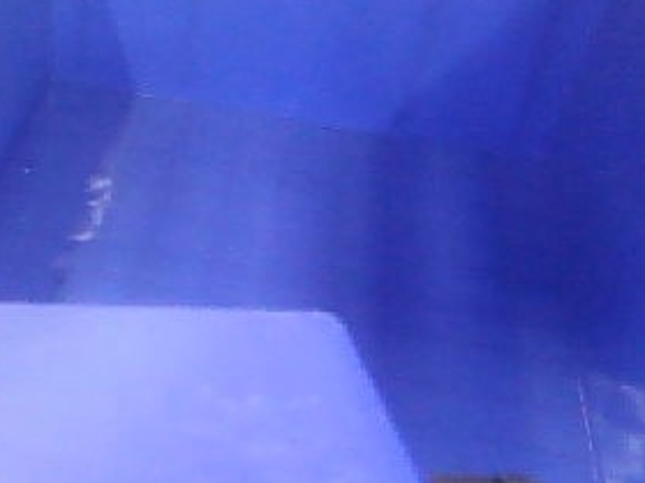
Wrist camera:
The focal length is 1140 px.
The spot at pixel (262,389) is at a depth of 9.4 centimeters.
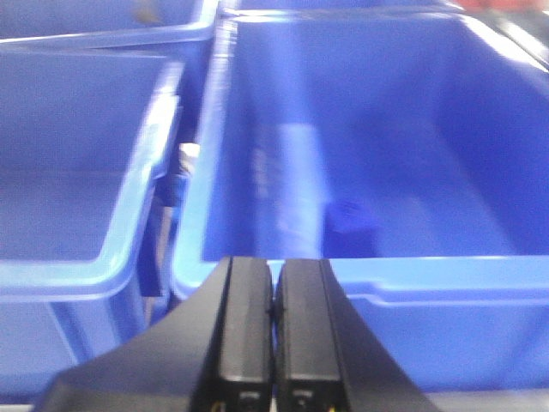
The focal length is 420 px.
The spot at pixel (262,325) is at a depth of 9.1 centimeters.
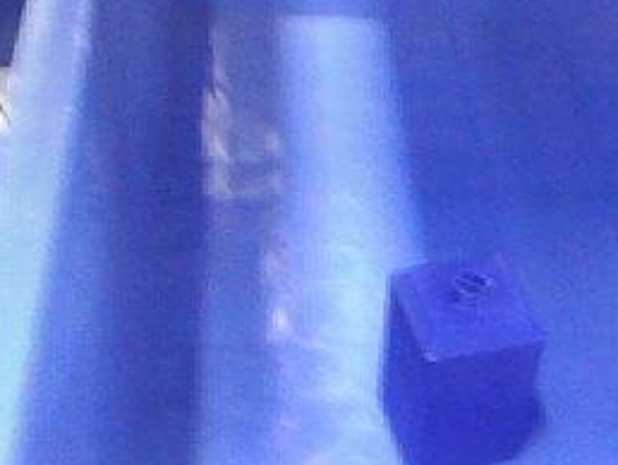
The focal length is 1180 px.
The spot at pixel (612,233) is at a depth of 54.8 centimeters.
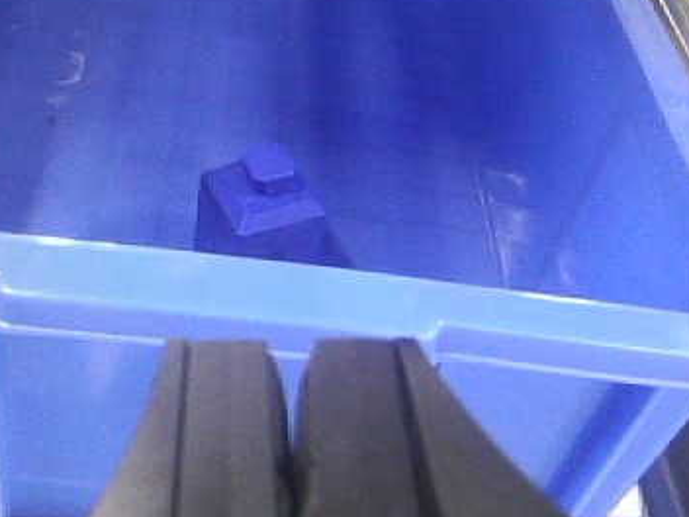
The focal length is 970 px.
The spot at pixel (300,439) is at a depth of 9.6 centimeters.
